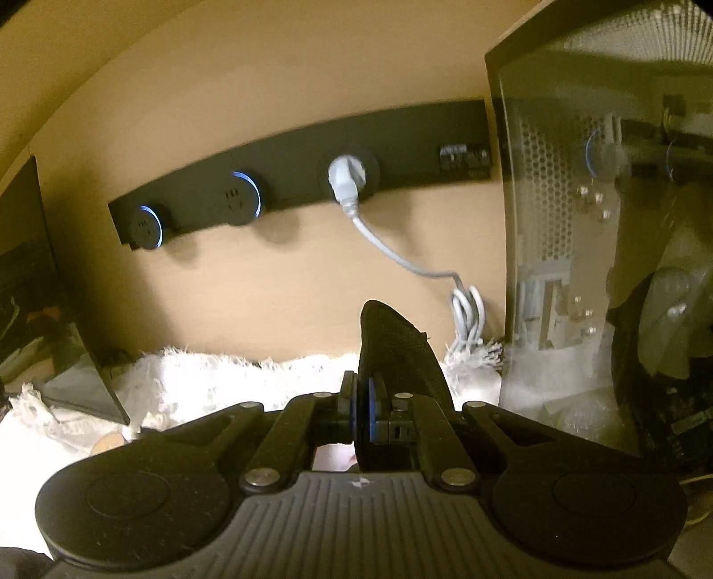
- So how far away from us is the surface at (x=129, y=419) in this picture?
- It's roughly 39.3 cm from the lens.
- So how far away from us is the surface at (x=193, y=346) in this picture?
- It's roughly 46.7 cm from the lens.
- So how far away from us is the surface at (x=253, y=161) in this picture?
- It's roughly 31.0 cm from the lens.
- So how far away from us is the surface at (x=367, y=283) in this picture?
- It's roughly 38.9 cm from the lens.
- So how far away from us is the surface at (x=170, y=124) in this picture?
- It's roughly 30.6 cm from the lens.
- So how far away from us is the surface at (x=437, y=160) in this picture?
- It's roughly 29.2 cm from the lens.
